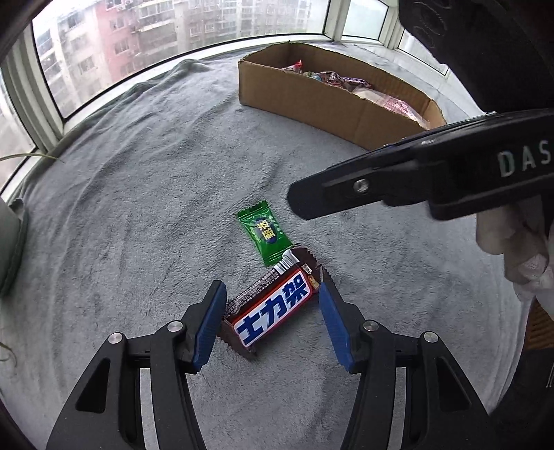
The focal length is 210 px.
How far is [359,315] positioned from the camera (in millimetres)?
83

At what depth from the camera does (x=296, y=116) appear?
0.220 m

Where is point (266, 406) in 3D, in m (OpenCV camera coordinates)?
(-0.004, 0.111, 0.101)

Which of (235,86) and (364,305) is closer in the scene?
(364,305)

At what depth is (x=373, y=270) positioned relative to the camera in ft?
0.491

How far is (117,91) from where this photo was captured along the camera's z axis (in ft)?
0.793

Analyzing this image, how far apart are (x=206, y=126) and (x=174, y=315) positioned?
0.637 feet

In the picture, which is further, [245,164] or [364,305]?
[245,164]

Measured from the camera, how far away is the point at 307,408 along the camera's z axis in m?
0.101

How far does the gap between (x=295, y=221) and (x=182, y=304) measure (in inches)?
4.03

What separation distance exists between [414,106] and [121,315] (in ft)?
1.496

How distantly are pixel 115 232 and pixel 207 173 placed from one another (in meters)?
0.099

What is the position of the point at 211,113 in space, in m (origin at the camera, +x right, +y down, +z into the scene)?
(-0.074, -0.140, 0.220)

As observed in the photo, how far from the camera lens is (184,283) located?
0.443 feet

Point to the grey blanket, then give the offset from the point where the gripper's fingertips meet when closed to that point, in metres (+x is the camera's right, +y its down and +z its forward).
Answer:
(138, 193), offset (-0.123, -0.068, 0.035)

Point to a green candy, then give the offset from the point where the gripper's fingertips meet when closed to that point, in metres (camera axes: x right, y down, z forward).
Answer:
[264, 237], offset (-0.006, -0.030, 0.020)

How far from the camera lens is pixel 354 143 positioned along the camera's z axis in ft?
0.705

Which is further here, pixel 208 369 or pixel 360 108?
pixel 360 108

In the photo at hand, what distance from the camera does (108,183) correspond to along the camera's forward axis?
6.66 inches
